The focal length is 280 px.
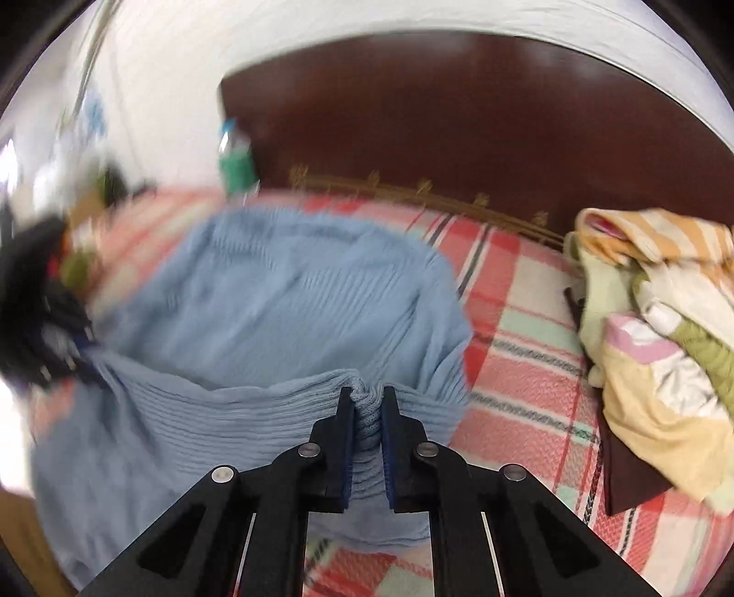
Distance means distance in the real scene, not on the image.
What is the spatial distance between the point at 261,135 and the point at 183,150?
1.146ft

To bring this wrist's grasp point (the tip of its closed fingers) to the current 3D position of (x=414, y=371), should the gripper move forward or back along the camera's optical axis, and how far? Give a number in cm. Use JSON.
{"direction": "forward", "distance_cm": 5.0}

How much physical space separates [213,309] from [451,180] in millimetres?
292

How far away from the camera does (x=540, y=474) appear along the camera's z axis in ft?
0.425

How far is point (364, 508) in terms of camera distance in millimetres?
126

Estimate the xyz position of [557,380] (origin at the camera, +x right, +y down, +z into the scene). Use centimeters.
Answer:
(13.3, 4.0, 16.3)

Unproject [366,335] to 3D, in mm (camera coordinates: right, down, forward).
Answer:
(-1, 9, 202)

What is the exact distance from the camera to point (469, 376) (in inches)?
7.16

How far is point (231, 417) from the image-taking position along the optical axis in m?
0.165

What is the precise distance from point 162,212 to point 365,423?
65.6 centimetres

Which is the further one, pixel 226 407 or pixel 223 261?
pixel 223 261

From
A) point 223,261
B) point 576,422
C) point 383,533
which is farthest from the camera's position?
point 223,261

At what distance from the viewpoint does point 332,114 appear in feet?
0.971

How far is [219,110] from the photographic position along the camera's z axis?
1.240ft

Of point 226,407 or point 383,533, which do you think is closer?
point 383,533

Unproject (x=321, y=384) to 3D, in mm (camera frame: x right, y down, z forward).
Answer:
(-26, 34, 154)

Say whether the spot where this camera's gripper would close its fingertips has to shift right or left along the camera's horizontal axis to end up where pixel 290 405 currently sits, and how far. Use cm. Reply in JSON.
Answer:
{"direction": "left", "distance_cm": 4.6}

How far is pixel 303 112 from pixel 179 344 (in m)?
0.338

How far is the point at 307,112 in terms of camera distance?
307 mm

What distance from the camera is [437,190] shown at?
0.310 metres

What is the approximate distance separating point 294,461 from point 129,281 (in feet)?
1.443

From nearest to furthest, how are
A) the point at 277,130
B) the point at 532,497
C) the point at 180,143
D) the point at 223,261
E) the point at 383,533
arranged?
the point at 532,497
the point at 383,533
the point at 223,261
the point at 277,130
the point at 180,143

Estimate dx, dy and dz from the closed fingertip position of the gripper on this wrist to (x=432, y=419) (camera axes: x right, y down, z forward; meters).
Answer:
(0.033, 0.014, 0.010)

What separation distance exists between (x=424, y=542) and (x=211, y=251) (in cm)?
32.3

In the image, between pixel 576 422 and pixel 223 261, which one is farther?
pixel 223 261

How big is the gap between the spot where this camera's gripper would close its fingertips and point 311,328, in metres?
0.099

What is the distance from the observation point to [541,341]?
0.609 ft
